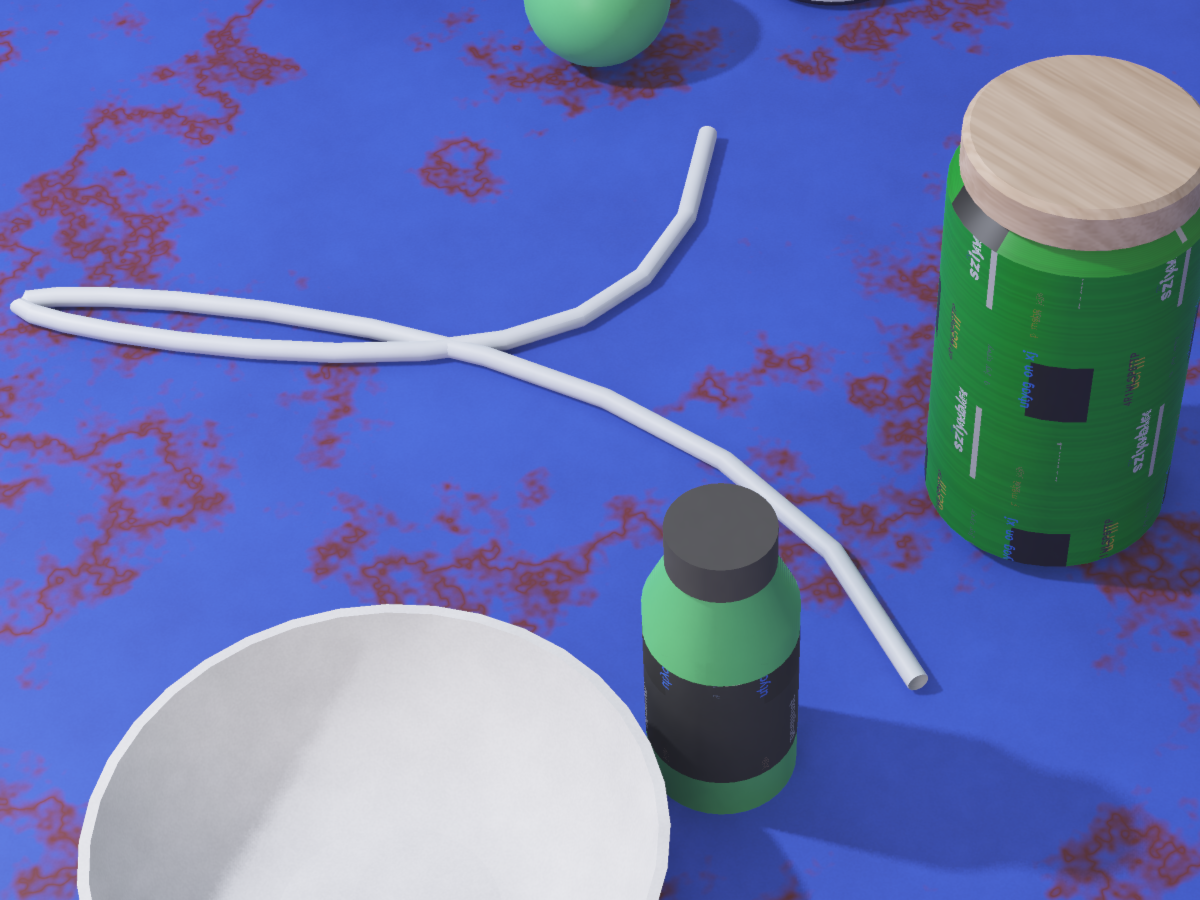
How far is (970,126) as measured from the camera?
2.384 feet

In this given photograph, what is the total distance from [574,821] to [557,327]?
8.02 inches

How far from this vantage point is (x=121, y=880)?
707 mm

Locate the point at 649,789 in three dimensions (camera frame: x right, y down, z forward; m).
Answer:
(0.013, 0.089, 0.706)

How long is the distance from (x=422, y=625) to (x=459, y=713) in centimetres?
2.8

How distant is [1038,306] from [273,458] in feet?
0.846

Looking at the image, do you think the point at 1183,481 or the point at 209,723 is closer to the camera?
the point at 209,723

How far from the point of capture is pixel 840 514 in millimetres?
826

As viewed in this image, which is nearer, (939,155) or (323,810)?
(323,810)

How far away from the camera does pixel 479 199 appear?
93.0 centimetres

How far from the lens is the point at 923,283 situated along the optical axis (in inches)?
35.19

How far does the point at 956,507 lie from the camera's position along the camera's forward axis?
31.66 inches

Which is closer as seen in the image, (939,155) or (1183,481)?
(1183,481)

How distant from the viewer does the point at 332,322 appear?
34.78 inches

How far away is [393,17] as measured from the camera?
1001 millimetres

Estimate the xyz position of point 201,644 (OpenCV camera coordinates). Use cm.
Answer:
(-11.9, 5.8, 80.0)

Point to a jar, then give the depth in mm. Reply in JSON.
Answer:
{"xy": [1064, 309], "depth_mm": 724}

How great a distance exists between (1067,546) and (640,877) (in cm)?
18.0
